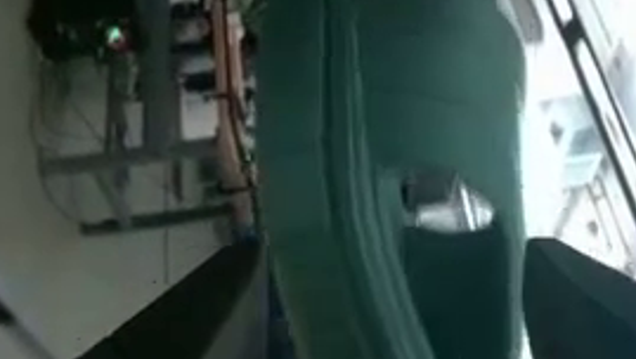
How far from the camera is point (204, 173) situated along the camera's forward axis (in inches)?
154.24

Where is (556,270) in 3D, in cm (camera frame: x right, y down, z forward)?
(3.0, 1.1, 9.6)

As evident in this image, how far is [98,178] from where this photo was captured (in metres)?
3.667

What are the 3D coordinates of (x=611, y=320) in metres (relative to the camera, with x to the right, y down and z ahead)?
(0.031, 0.015, 0.081)

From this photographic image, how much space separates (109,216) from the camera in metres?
3.895

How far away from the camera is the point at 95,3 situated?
11.448 ft

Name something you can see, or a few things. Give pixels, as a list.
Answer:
- slide (381, 166)

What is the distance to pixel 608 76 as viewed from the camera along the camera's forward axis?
10.434 ft

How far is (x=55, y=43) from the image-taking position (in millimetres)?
3515

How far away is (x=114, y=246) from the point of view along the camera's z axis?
14.077ft

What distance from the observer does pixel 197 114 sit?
12.040ft

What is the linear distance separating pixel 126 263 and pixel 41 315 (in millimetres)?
1299
